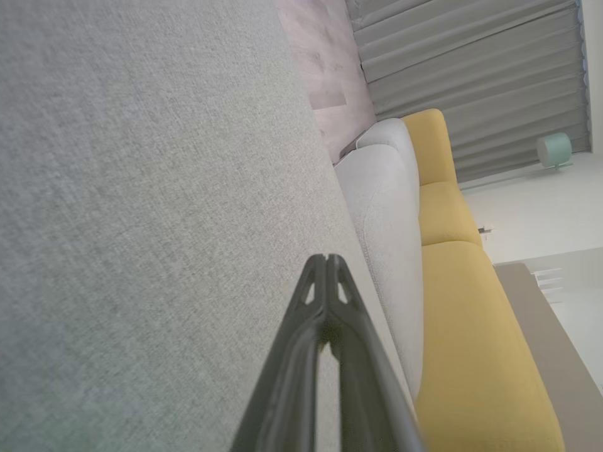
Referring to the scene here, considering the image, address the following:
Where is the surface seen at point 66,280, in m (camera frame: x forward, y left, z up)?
(0.105, 0.078, -0.018)

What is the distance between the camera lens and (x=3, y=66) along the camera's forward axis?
0.334ft

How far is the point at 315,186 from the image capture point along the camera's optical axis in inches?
11.98

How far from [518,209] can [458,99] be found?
1465 mm

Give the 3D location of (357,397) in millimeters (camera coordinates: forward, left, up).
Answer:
(58, -11, -34)

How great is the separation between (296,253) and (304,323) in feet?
0.519

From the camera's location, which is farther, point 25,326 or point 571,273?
point 571,273

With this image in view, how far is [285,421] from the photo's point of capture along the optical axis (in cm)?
5.4

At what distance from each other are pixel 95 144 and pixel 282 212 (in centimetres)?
12.6

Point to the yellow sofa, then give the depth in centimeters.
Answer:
(461,314), 109.3 centimeters

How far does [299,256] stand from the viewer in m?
0.235

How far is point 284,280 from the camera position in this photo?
0.210 metres

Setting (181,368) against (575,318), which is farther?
(575,318)

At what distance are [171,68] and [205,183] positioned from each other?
0.063m

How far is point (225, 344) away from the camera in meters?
0.154

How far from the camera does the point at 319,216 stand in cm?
29.2

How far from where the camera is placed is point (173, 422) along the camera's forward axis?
0.124 m

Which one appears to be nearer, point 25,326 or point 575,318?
point 25,326
